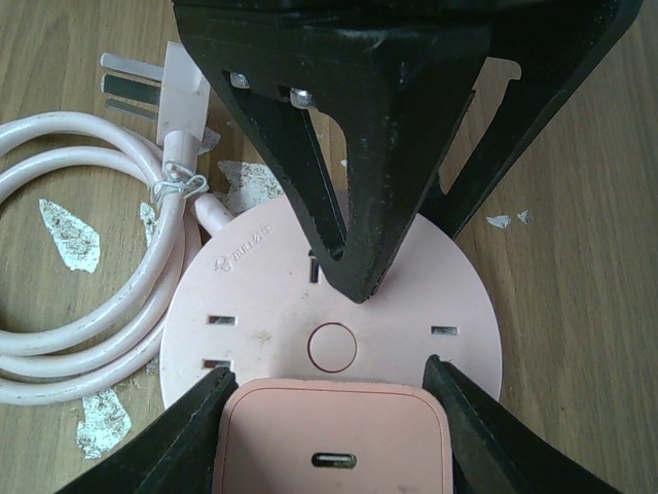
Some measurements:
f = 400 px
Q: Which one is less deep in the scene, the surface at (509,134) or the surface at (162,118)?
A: The surface at (509,134), I think.
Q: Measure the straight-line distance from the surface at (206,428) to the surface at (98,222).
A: I get 12.1 cm.
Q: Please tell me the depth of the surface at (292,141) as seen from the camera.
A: Maybe 10.0 cm.
